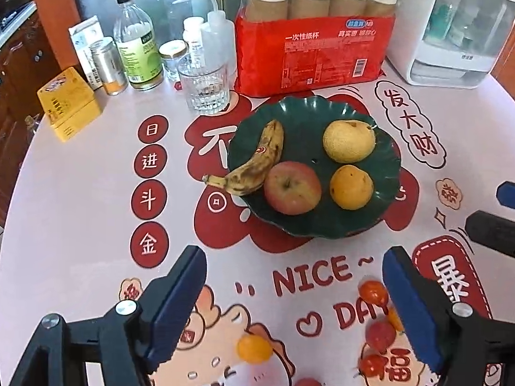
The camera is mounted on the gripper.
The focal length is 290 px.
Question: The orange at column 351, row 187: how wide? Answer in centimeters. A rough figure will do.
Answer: 5 cm

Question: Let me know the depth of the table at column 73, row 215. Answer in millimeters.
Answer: 332 mm

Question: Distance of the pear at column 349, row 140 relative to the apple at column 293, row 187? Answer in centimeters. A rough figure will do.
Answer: 10 cm

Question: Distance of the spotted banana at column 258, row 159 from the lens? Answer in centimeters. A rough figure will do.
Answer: 35 cm

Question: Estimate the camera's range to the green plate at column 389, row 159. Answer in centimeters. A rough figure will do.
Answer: 40 cm

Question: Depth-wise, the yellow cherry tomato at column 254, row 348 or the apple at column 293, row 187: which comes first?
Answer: the yellow cherry tomato

